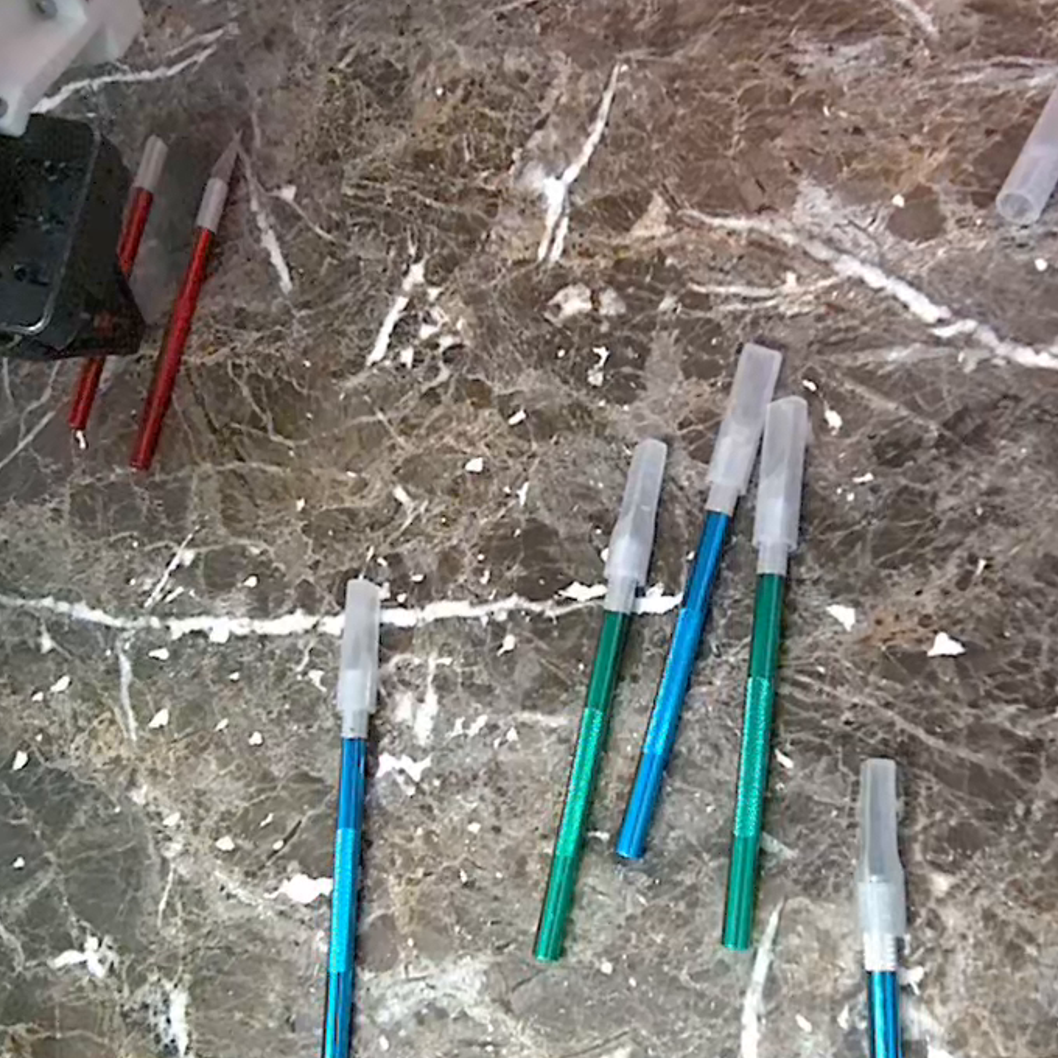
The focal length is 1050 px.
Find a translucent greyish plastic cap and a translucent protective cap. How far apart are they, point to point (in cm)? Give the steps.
Translucent greyish plastic cap: at (778, 504), depth ≈ 29.0 cm
Translucent protective cap: at (756, 369), depth ≈ 30.5 cm
Offset in the image plane ≈ 3.8 cm
Depth offset = 30.5 − 29.0 = 1.5 cm
Total distance = √(offset in the image plane² + depth offset²) = √(3.8² + 1.5²) = 4.1 cm
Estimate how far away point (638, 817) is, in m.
0.292
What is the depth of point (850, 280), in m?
0.309
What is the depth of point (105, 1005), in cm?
35.6
